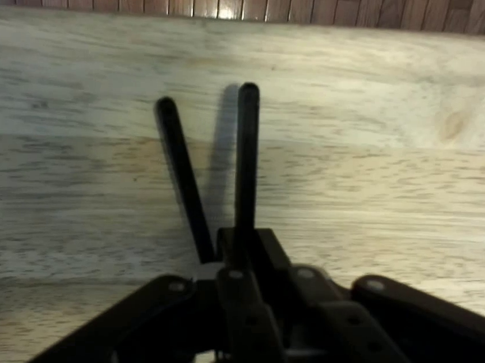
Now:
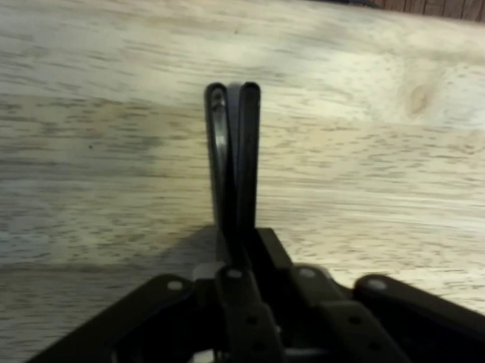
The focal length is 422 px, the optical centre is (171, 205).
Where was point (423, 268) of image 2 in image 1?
[444, 279]
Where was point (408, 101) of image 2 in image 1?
[442, 127]
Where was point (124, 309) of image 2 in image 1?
on the gripper
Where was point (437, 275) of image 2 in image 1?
[458, 284]
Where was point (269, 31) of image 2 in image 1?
[306, 67]
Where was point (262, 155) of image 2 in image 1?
[294, 181]
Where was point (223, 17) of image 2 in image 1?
[260, 56]
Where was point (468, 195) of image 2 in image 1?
out of view
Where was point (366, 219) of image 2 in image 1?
[391, 236]
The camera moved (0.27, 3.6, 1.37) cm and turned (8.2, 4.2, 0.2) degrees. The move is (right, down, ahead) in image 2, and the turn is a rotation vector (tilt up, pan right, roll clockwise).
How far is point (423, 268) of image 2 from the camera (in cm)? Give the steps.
Match in image 1: (444, 279)
Lens distortion: small
With the camera's turn undone = (444, 279) rotated by (-8.2, -4.2, -0.2) degrees = (411, 338)
Shift in y = 338 - 268 = 70 px
Pixels from centre = 338 - 205 = 133 px
Depth = (focal length × move down - pixels from centre × move ahead) / shift = (422 × 3.6 - 133 × 1.37) / 70 = (1519.2 - 182.21) / 70 = 1336.99 / 70 = 19.1 cm
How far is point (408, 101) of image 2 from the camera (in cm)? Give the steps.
Match in image 1: (442, 127)
Lens distortion: small
With the camera's turn undone = (442, 127) rotated by (-8.2, -4.2, -0.2) degrees = (396, 189)
Shift in y = 189 - 101 = 88 px
Pixels from centre = 189 - 205 = -16 px
Depth = (focal length × move down - pixels from centre × move ahead) / shift = (422 × 3.6 - (-16) × 1.37) / 88 = (1519.2 - (-21.92)) / 88 = 1541.12 / 88 = 17.5 cm
